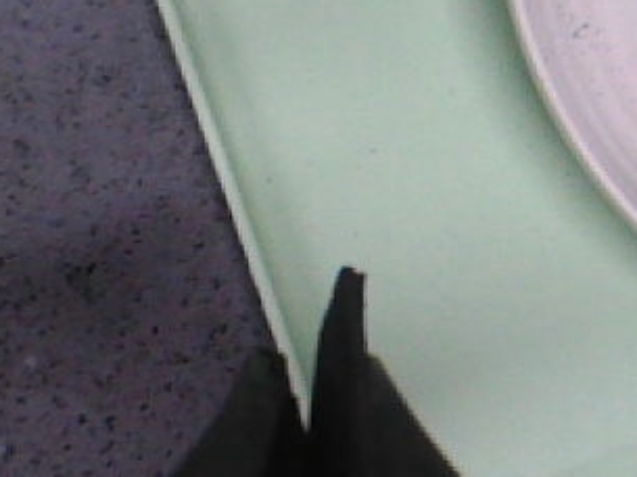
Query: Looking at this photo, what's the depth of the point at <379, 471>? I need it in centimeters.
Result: 9.1 centimeters
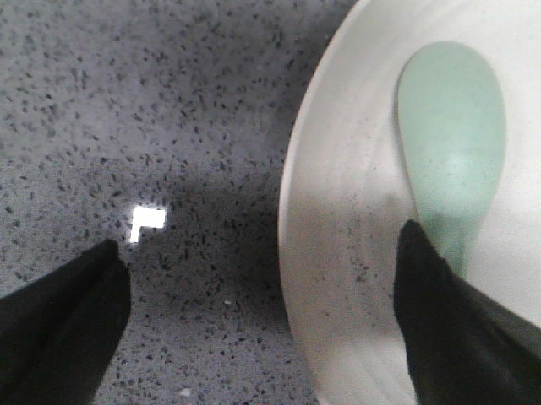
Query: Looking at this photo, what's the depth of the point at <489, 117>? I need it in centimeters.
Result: 13.3 centimeters
